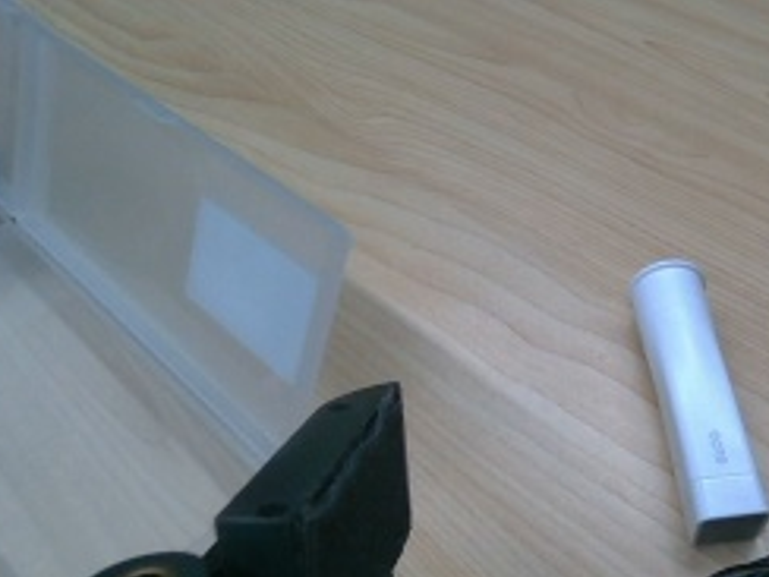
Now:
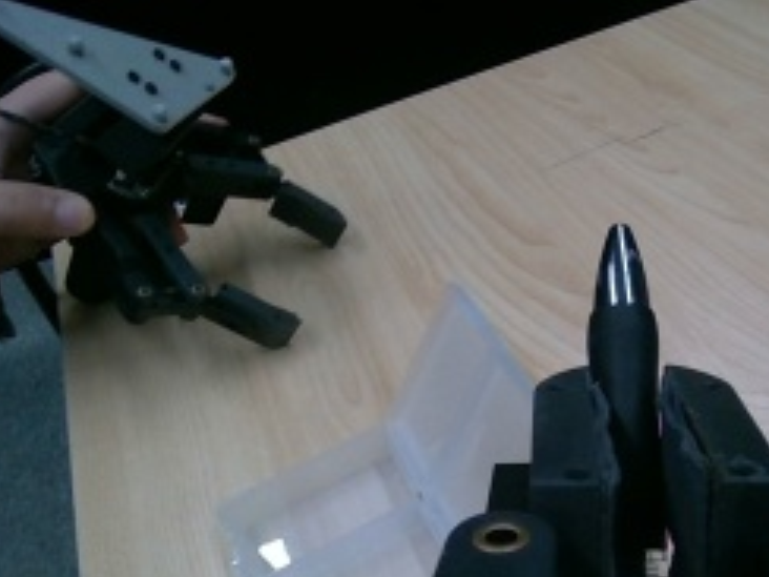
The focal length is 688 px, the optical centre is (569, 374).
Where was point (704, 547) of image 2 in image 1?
on the gripper
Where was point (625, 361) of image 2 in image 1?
moved
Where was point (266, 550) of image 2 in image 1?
out of view
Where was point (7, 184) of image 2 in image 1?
out of view
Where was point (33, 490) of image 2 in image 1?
out of view
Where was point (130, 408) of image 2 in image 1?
out of view
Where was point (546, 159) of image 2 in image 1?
out of view
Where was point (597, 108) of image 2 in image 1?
out of view
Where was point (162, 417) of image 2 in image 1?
out of view
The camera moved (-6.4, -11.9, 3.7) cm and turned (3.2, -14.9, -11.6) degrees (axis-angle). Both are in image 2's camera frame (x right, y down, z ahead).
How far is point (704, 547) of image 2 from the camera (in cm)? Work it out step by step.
Match in image 1: it moves with the camera, so can't triangulate
Depth by eye ≈ 7.6 cm
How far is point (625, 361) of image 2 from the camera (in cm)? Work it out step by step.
Match in image 1: it moved, so can't triangulate
Depth by eye ≈ 9.7 cm
